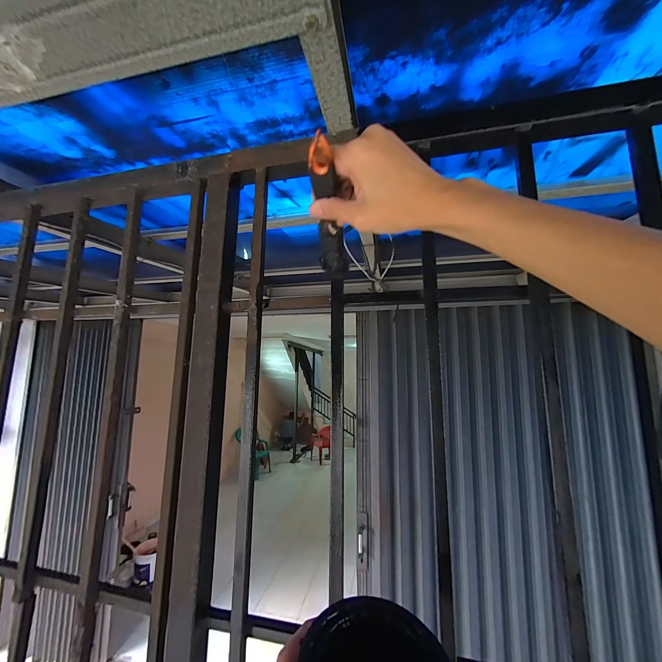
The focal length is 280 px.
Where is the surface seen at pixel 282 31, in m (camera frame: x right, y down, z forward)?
(-0.045, -0.274, 0.258)

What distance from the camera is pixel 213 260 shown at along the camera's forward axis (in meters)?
0.401

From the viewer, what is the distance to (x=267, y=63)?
15.63 inches

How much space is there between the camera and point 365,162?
0.207 meters

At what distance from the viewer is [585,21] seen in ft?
1.145

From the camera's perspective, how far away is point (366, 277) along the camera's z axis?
86.9 cm

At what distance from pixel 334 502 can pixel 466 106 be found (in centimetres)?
63.2

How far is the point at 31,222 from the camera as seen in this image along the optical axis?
0.510 meters

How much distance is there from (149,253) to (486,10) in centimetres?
105.4

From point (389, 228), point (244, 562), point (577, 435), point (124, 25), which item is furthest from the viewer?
point (577, 435)

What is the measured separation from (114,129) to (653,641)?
1161 mm

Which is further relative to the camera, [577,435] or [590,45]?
[577,435]

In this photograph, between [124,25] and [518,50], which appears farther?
[518,50]

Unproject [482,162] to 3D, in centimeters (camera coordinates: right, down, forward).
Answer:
(34.1, -38.0, 63.5)

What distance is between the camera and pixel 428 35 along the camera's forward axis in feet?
1.191

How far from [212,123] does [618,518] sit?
0.929 meters

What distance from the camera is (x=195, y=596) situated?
332 millimetres

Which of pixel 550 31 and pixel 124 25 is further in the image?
pixel 550 31

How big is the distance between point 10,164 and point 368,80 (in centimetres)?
79.8

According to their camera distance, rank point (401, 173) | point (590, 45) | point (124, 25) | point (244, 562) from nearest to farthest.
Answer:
point (401, 173), point (124, 25), point (244, 562), point (590, 45)

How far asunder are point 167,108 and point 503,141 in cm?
51.8

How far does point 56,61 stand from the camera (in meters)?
0.283

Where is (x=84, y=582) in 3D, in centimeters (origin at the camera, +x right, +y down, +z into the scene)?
(-32.5, 33.2, 37.2)
